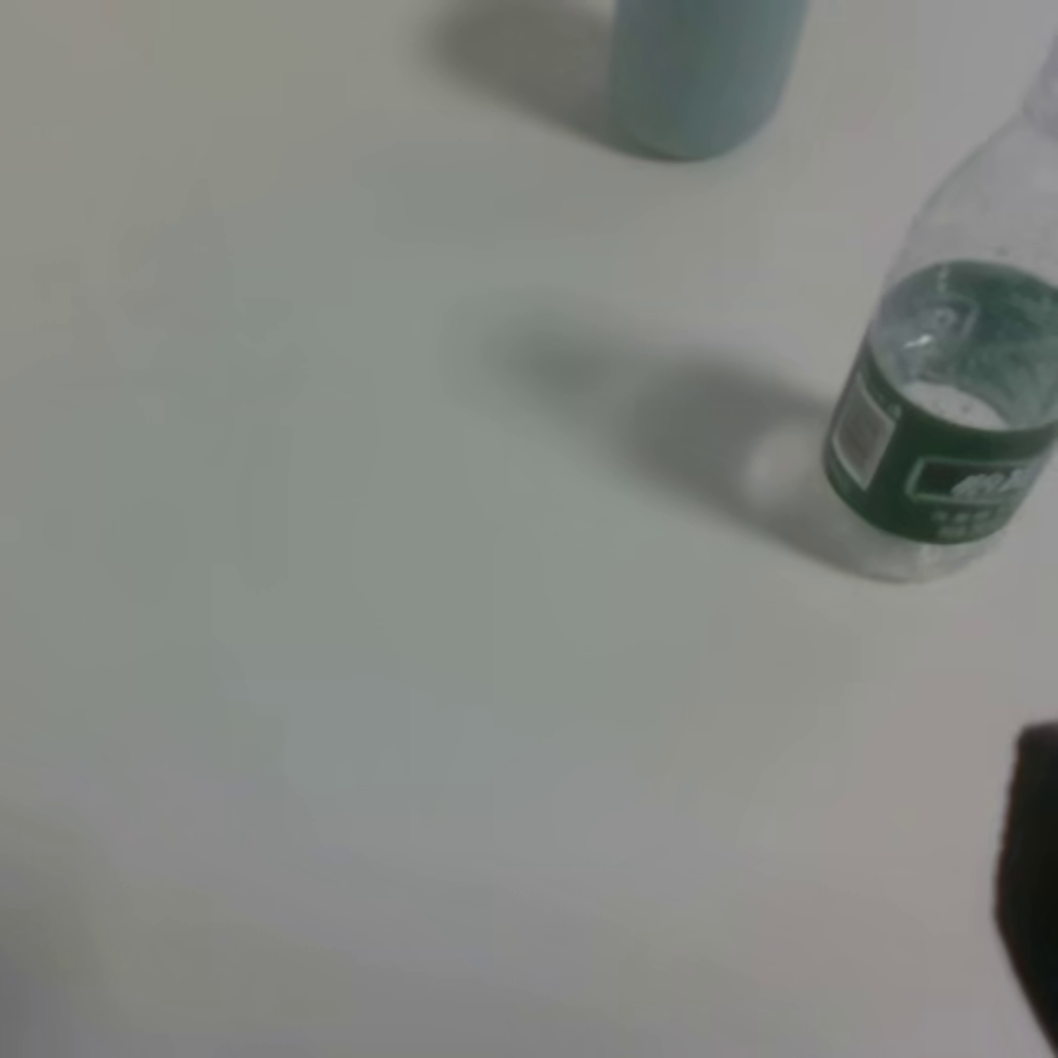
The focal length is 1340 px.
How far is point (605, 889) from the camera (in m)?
0.355
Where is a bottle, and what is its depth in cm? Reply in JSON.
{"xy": [702, 67], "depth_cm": 43.7}
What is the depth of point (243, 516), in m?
0.417
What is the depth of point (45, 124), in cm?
50.6
